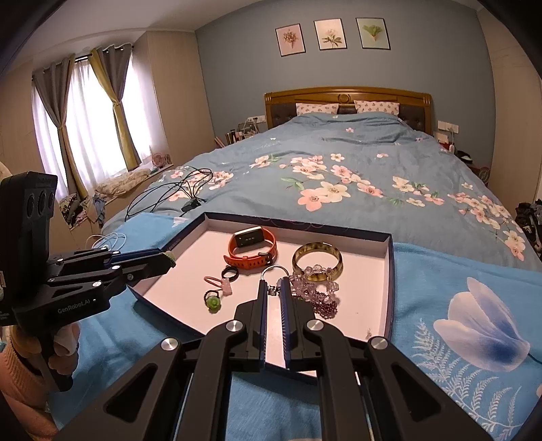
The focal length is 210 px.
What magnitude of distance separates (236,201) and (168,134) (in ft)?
7.19

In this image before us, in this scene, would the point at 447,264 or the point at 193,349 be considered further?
the point at 447,264

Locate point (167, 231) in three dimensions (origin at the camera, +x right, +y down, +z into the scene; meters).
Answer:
(-0.204, -0.006, 0.371)

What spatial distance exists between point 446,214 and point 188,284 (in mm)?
629

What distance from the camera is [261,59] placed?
178.9cm

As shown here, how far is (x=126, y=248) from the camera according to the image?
35.3cm

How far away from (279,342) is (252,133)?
258.5 centimetres

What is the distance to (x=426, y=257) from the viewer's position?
21.5 centimetres

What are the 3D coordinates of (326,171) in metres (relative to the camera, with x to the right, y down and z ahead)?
(0.177, -0.209, 0.648)

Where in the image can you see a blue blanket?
(457, 305)

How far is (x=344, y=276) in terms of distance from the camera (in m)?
0.23

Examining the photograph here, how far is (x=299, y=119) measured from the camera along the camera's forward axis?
1.74 metres

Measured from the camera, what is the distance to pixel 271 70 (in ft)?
6.03

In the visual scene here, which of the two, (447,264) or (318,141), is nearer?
(447,264)

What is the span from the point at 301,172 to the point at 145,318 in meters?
0.56

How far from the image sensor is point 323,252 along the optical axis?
0.879ft

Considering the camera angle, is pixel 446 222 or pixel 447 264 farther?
pixel 446 222

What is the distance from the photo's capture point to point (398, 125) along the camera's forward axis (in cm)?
130.8
